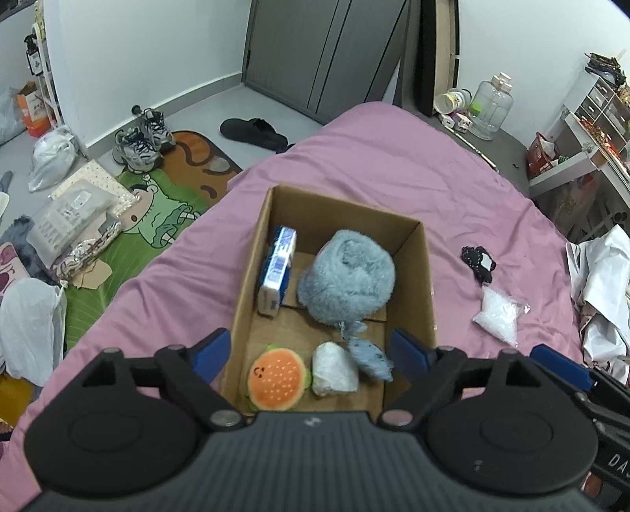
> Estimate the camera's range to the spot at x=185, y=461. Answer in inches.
1.8 inches
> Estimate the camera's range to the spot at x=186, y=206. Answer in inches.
35.0 inches
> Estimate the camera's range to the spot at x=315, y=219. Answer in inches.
11.5 inches
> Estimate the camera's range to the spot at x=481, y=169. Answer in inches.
21.0 inches
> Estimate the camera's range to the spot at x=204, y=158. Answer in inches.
40.0 inches
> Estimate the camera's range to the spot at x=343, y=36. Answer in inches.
37.3 inches
